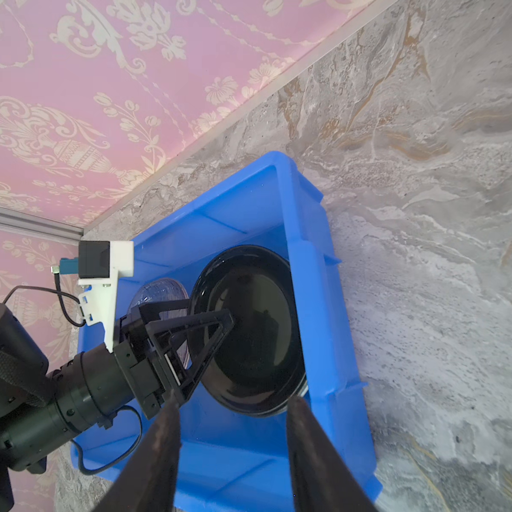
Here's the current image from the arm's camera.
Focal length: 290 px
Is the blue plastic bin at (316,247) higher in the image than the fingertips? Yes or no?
yes
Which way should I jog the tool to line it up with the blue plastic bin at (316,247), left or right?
right
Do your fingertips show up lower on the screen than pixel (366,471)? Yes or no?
no
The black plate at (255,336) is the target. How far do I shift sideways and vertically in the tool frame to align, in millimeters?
24 millimeters right, 115 millimeters down
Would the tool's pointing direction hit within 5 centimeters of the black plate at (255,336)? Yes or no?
no
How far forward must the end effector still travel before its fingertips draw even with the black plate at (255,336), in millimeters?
163 millimeters
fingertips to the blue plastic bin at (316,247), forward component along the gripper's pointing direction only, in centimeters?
11.2 centimeters
